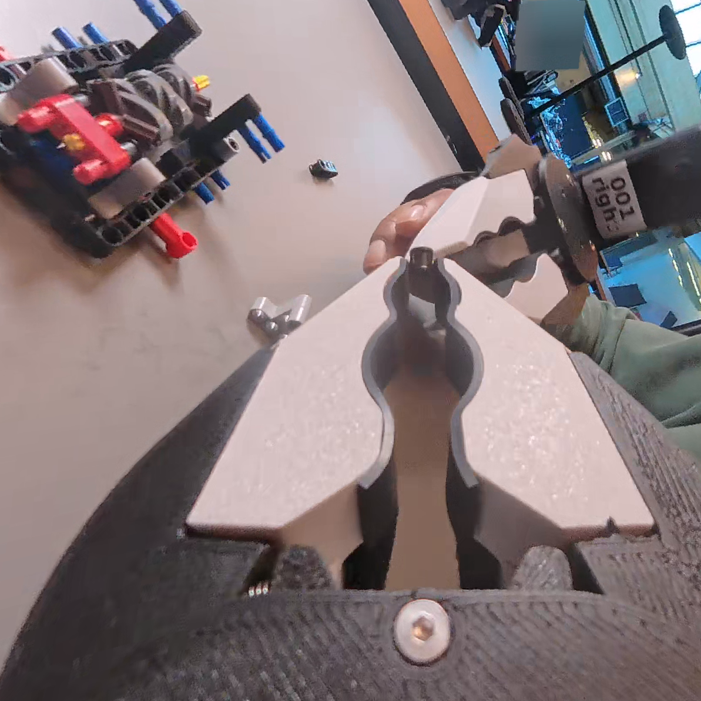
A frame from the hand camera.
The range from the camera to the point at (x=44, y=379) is 13.8 centimeters.
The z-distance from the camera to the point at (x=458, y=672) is 4.9 centimeters.
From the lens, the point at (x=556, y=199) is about 22.8 centimeters away.
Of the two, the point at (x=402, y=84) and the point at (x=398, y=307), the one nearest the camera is the point at (x=398, y=307).
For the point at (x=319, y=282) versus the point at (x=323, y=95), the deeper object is the point at (x=323, y=95).
